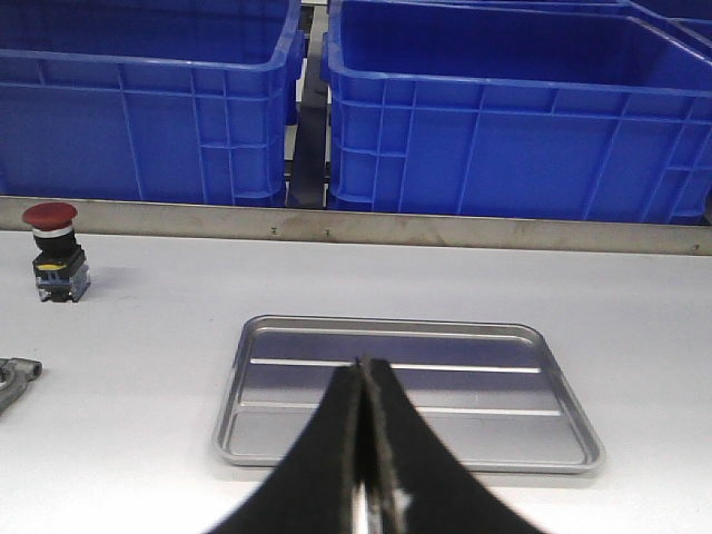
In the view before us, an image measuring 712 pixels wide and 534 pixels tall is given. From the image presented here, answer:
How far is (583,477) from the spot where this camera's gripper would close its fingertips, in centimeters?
26.9

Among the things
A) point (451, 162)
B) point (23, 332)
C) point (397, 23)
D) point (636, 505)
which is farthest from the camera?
point (397, 23)

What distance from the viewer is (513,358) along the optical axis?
1.389 feet

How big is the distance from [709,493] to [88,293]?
474mm

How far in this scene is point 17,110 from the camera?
1.687 feet

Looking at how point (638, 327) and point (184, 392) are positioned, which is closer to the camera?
point (184, 392)

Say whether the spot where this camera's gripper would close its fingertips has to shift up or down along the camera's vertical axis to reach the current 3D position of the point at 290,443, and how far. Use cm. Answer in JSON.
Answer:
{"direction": "down", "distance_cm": 8.3}

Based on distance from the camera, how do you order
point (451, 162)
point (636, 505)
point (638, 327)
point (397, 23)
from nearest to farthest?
point (636, 505), point (638, 327), point (451, 162), point (397, 23)

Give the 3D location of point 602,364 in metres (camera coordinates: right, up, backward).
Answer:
(0.193, -0.085, -0.427)

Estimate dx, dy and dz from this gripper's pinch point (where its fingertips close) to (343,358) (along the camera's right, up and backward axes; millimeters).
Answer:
(-10, -46, -294)

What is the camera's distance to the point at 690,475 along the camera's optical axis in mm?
334

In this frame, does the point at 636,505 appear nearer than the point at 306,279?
Yes

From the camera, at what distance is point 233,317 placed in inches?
17.92

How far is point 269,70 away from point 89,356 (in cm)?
28.2

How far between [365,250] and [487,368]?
0.673ft

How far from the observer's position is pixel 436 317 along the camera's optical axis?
472mm

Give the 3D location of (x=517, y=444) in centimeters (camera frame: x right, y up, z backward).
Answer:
(10.4, -11.9, -34.5)

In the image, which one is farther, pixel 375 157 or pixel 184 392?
pixel 375 157

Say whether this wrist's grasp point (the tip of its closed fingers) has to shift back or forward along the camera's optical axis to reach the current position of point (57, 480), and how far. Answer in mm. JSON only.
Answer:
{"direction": "forward", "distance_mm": 189}

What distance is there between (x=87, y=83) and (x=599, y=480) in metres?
0.511

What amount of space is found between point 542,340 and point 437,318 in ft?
0.281

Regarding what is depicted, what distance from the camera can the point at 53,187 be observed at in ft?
1.848

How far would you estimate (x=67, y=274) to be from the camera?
0.446m

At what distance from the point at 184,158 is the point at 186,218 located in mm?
64

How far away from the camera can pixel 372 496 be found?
92 millimetres

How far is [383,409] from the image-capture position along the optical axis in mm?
91

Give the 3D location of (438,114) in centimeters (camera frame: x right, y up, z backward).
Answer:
(8.2, 13.3, -52.1)
